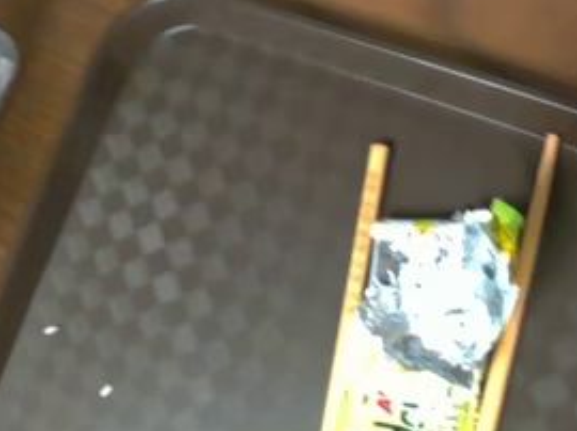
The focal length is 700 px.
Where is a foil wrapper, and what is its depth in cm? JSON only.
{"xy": [441, 295], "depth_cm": 26.6}
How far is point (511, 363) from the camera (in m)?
0.273
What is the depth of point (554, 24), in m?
0.286
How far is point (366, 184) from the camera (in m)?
0.298
